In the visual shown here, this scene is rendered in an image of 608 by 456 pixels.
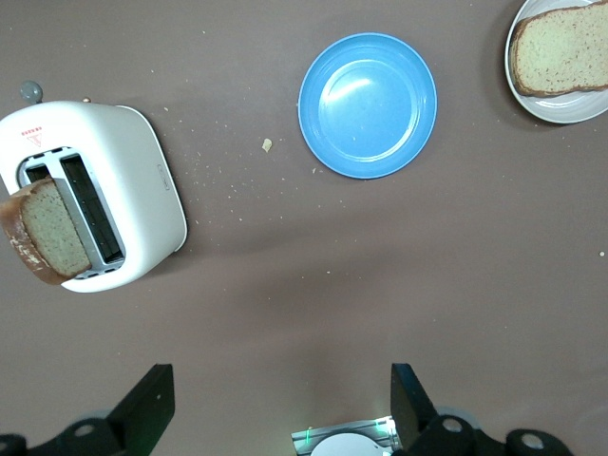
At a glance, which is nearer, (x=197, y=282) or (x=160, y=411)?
(x=160, y=411)

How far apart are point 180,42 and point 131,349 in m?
0.514

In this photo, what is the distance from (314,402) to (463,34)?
0.654m

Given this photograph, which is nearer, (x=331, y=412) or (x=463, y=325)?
(x=463, y=325)

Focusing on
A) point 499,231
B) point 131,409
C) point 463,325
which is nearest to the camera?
point 131,409

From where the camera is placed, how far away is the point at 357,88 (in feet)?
1.749

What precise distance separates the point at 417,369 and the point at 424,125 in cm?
42.3

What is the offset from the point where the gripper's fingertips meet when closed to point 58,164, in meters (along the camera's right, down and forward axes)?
(-0.270, -0.138, 0.246)

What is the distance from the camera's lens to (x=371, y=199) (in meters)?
0.583

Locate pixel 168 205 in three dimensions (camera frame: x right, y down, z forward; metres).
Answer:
(-0.198, -0.038, 0.524)

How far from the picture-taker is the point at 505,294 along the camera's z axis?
0.625m

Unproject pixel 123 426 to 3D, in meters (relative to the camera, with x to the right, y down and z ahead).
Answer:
(-0.057, 0.060, 0.113)

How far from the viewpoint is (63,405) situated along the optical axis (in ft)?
2.230

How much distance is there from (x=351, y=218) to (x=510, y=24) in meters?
0.360

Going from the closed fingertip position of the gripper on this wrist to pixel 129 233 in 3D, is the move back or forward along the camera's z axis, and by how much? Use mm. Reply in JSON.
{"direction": "forward", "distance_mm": 264}

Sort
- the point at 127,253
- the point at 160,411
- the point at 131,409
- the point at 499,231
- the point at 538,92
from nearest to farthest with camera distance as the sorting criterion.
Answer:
1. the point at 131,409
2. the point at 160,411
3. the point at 127,253
4. the point at 538,92
5. the point at 499,231

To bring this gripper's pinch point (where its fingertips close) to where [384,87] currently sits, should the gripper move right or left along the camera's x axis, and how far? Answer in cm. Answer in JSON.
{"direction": "right", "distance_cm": 12.2}

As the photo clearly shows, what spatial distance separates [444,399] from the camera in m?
0.678

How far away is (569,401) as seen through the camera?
26.69 inches

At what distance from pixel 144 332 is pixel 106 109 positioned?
0.382m

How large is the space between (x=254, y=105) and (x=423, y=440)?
1.714ft

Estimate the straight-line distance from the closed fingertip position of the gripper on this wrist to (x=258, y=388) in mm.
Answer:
560

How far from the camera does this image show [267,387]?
2.202 ft

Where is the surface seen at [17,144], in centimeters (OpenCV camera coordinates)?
(-31.7, -9.5, 39.9)

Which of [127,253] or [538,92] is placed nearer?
[127,253]

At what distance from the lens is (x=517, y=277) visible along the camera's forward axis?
2.026ft

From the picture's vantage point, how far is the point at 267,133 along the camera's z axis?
557 millimetres
